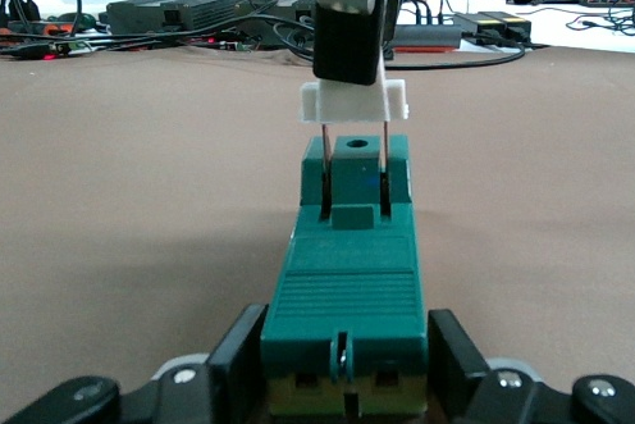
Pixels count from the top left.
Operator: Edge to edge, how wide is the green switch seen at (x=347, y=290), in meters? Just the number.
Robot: 0.042
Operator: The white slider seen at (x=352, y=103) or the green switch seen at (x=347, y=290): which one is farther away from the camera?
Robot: white slider
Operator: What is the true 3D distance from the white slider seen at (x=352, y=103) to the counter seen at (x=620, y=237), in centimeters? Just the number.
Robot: 13.6
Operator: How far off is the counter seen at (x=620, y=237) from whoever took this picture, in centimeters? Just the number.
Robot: 22.0
